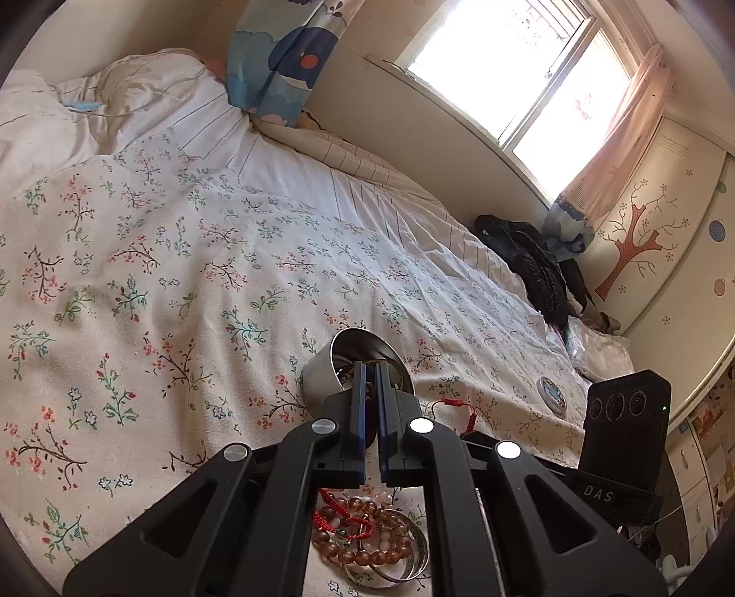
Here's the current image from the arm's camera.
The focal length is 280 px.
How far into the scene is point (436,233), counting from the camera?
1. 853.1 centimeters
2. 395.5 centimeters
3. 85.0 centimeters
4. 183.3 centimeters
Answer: 3. 85.0 centimeters
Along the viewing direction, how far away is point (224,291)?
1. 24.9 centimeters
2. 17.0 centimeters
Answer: 1. 24.9 centimeters
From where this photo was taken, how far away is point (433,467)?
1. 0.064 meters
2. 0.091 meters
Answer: 1. 0.064 meters
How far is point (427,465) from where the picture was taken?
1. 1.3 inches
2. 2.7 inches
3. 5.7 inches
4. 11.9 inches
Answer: 2. 2.7 inches
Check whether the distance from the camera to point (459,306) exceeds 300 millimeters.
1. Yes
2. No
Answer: 1. Yes
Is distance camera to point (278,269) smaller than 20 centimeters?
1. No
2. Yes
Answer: 1. No
